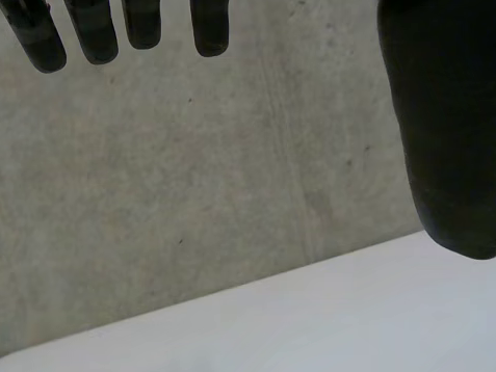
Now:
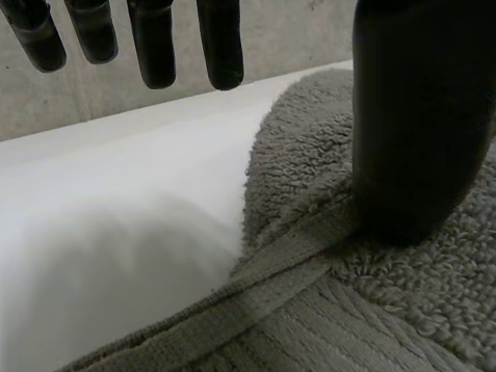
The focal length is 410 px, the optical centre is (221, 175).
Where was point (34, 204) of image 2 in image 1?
[309, 364]
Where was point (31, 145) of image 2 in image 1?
[278, 290]
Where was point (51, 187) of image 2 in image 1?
[314, 347]
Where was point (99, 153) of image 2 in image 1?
[339, 310]
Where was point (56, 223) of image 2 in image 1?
out of view
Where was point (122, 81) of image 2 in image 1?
[340, 230]
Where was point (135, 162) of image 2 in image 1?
[374, 327]
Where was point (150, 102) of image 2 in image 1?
[362, 244]
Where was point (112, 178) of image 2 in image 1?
[361, 344]
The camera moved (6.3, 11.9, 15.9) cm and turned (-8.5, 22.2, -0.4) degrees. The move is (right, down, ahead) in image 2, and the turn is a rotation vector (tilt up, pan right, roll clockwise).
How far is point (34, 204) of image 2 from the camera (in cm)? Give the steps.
In image 1: (309, 364)
Lens distortion: small
With the camera's turn undone = (309, 364) rotated by (8.5, -22.2, 0.4) degrees = (146, 293)
Parallax in x = 146 − 34 = 112 px
Pixels from centre = 146 − 221 = -75 px
Depth = (focal length × move right − pixels from centre × move ahead) / parallax = (410 × 6.3 − (-75) × 15.9) / 112 = (2583 − (-1192.5)) / 112 = 3775.5 / 112 = 33.7 cm
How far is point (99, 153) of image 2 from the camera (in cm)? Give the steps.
In image 1: (339, 310)
Lens distortion: small
With the camera's turn undone = (339, 310) rotated by (8.5, -22.2, 0.4) degrees = (175, 242)
Parallax in y = 242 − 153 = 89 px
Pixels from centre = 242 − 175 = 67 px
Depth = (focal length × move down − pixels from centre × move ahead) / parallax = (410 × 11.9 − 67 × 15.9) / 89 = (4879 − 1065.3) / 89 = 3813.7 / 89 = 42.9 cm
